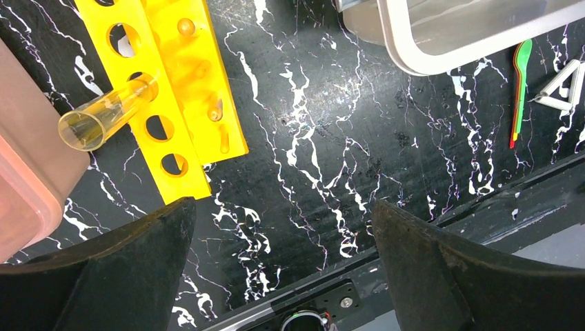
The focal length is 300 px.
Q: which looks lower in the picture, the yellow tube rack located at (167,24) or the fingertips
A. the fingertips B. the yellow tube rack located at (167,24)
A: A.
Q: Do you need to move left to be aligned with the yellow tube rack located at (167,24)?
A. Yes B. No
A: A.
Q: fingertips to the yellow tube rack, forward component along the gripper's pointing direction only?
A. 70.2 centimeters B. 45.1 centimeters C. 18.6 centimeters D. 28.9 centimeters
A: C.
